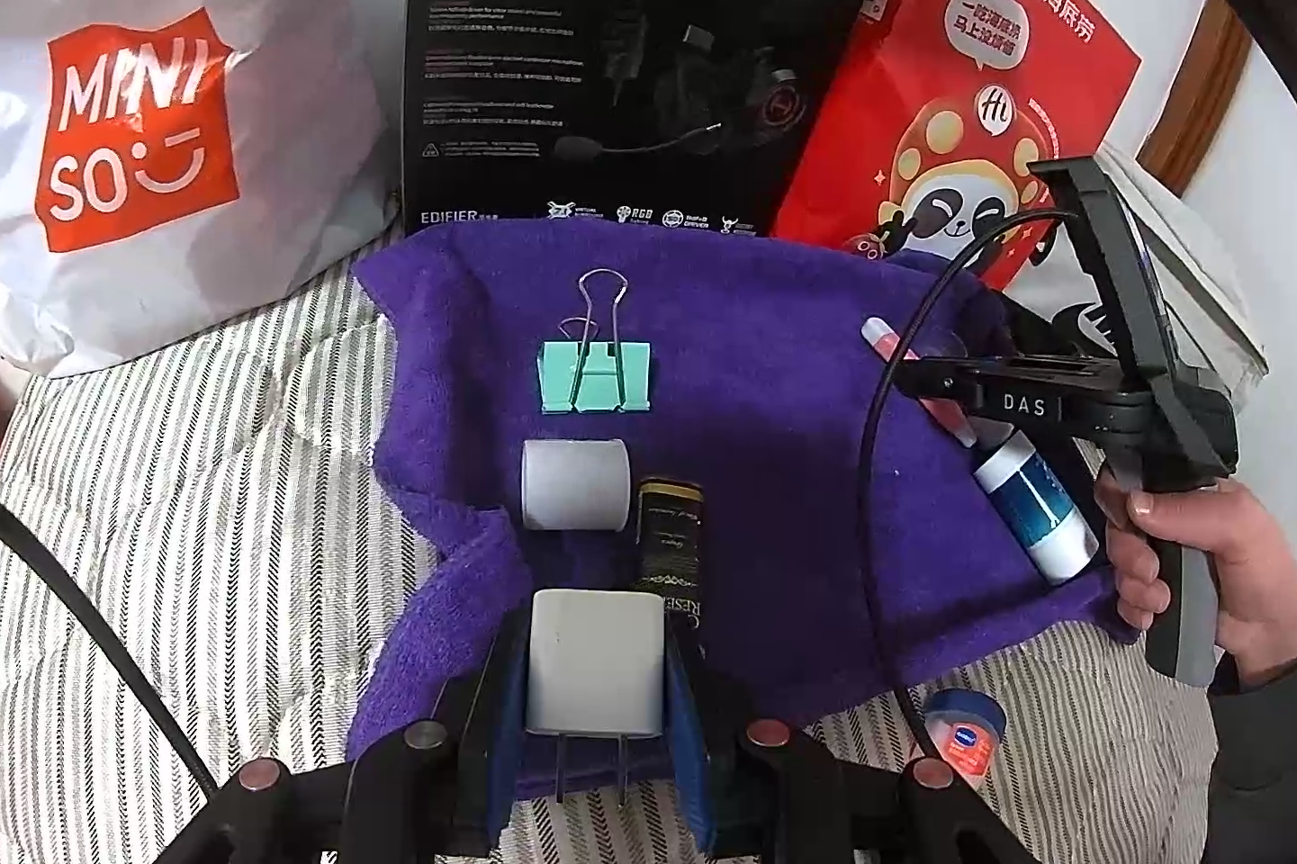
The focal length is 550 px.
Not the length, the width: how wide is the white cylinder seen at [574, 482]? Reply in plain English.
The true width of the white cylinder seen at [574, 482] is 1.3 inches.
For the log: distance between the green binder clip seen at [584, 377] and the purple towel seen at [764, 368]? Reply in plain English.
The purple towel seen at [764, 368] lies at a distance from the green binder clip seen at [584, 377] of about 3.7 inches.
Estimate the distance between the camera and the green binder clip. Reply in plain English.
Seen from the camera, the green binder clip lies at a depth of 8.0 inches.
